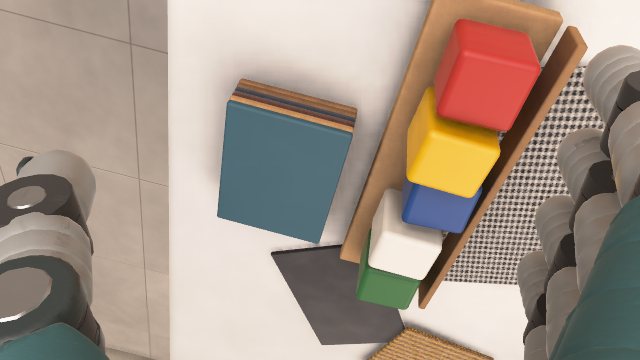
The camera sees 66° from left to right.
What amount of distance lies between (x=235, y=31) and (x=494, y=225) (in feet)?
1.138

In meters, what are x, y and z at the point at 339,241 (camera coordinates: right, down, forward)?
(0.025, 0.077, 0.621)

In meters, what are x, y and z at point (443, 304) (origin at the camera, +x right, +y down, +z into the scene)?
(0.168, 0.169, 0.672)

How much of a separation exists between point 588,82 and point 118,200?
1791mm

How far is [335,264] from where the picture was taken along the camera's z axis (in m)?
0.642

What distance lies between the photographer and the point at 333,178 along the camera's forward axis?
48.9 centimetres

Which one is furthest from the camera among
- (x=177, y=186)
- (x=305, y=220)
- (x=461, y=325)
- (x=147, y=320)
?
(x=147, y=320)

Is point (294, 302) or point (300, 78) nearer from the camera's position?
point (300, 78)

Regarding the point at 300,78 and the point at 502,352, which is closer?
the point at 300,78

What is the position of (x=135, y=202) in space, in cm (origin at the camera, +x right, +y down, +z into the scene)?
(-64.5, 7.9, 172.6)

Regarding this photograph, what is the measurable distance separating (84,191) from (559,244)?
12.7 cm

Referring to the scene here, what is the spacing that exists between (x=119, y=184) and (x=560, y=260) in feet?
5.642

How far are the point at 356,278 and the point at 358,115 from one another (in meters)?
0.253

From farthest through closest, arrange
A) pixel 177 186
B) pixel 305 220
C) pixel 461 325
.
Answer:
pixel 461 325, pixel 177 186, pixel 305 220

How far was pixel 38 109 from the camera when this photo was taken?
4.965ft

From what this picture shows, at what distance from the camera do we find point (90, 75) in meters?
1.400

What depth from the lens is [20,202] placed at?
11.8 cm

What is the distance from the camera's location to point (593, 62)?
12.0cm

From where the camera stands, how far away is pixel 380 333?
2.395 feet

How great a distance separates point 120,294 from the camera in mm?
2133

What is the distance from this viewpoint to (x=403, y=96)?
44.2 centimetres

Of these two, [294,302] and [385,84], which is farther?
[294,302]
